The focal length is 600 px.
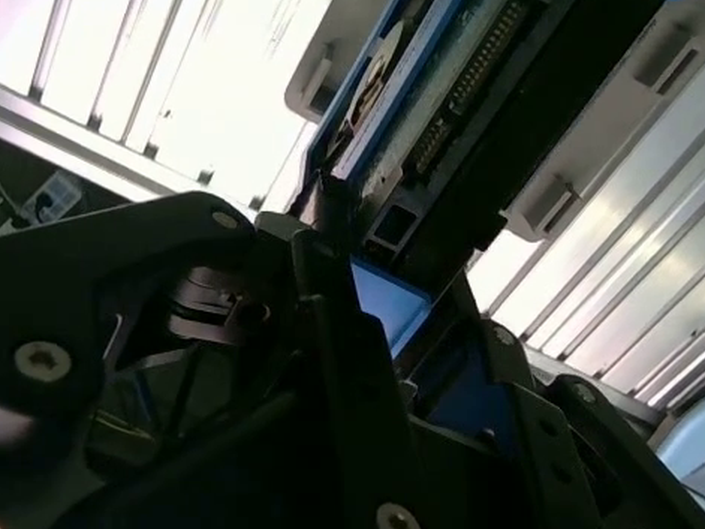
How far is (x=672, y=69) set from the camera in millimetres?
344

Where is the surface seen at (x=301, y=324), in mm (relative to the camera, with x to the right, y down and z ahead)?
(-8, 10, 98)

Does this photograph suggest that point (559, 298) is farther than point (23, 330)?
Yes

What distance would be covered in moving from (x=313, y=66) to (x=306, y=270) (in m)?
0.288

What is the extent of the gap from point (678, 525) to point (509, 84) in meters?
0.082

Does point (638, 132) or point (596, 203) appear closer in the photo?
point (638, 132)

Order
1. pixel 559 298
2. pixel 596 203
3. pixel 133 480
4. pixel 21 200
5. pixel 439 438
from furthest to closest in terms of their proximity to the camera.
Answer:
pixel 21 200 > pixel 559 298 > pixel 596 203 > pixel 439 438 > pixel 133 480

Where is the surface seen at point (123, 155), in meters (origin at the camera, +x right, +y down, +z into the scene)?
(-0.155, -0.074, 0.400)

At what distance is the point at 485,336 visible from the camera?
0.414ft

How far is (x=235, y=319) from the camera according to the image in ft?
0.369

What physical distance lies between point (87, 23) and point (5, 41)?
55mm

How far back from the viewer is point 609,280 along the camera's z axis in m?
0.455

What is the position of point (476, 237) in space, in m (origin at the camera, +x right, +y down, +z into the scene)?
(0.026, -0.006, 0.127)

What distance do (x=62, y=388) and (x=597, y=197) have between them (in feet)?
1.355

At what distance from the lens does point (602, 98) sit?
0.375m

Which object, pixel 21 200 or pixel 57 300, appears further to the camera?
pixel 21 200

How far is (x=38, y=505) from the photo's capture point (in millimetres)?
63

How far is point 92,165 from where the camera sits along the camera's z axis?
402 mm

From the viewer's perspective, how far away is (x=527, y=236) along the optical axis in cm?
42.3

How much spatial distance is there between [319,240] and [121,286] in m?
0.044

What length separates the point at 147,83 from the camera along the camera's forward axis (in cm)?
37.8

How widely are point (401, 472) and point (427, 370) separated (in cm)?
6.4

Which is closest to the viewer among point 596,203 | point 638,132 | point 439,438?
point 439,438
